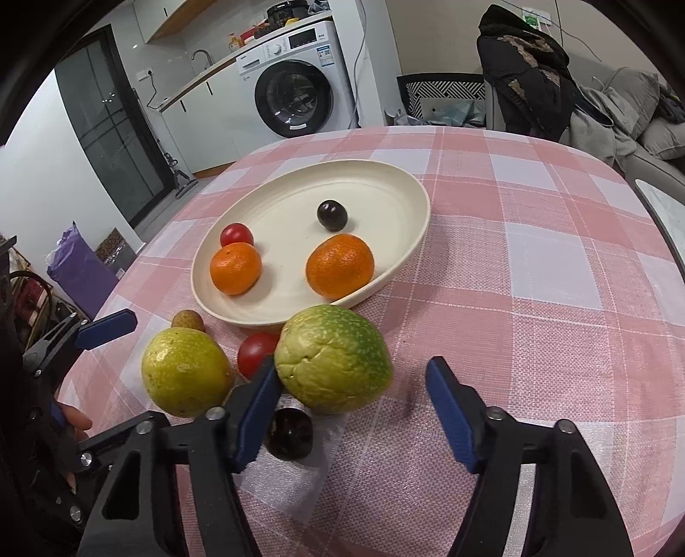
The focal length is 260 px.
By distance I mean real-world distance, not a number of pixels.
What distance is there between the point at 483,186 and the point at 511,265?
0.350 ft

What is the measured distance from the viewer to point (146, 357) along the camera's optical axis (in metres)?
0.105

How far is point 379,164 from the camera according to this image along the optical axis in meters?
0.222

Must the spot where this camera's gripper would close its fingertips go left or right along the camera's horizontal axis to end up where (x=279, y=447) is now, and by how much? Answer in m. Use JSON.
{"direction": "left", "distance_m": 0.034}

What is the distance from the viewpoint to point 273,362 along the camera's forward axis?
10.2 centimetres

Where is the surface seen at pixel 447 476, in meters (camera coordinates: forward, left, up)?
(0.092, -0.041, -0.080)

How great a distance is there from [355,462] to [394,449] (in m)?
0.019

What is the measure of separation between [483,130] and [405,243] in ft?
1.005

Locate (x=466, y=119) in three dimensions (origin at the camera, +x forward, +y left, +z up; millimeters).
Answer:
(1199, -663, 1051)

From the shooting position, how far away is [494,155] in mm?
256

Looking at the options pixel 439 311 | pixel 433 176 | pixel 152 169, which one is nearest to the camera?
pixel 439 311

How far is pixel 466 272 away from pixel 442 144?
23.6cm

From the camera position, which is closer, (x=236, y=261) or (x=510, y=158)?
(x=236, y=261)

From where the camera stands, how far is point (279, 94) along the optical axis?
1.122 metres

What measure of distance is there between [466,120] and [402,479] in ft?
5.620

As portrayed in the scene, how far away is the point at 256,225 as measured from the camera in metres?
0.241

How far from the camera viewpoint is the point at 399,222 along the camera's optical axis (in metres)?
0.195

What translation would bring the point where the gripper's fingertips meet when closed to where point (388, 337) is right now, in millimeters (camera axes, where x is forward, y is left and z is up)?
(15, -18, 14)

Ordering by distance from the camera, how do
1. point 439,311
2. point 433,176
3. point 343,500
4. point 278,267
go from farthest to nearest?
point 433,176 > point 278,267 > point 439,311 > point 343,500

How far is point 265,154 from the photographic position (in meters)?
0.423

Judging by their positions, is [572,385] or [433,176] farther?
[433,176]

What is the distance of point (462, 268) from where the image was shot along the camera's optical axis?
162 mm

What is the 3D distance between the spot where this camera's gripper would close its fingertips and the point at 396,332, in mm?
32

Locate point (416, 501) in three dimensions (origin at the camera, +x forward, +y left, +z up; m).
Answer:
(0.088, -0.028, -0.091)

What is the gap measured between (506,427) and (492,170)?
0.266m

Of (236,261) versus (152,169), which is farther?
(152,169)

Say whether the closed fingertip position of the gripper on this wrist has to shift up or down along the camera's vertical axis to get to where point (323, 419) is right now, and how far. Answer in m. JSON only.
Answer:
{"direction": "down", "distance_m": 0.026}
